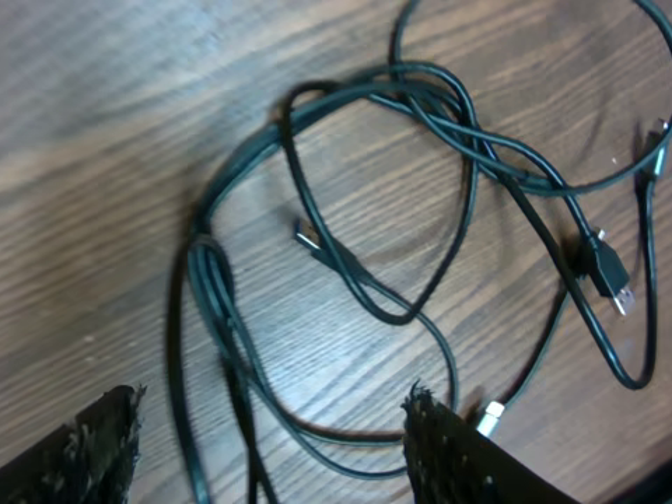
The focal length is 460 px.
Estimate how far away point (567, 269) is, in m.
0.248
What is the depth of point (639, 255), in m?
0.266
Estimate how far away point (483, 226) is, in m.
0.239
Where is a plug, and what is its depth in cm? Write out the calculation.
Position in the image: (602, 266)
Edges: (596, 286), (621, 263)
Size in the image = √((621 - 596)² + (286 - 263)²) = 34 px
Real size ≈ 1.7 cm
Distance from the camera = focal length · real size / size in the image = 460 · 1.7 / 34 = 23.0 cm
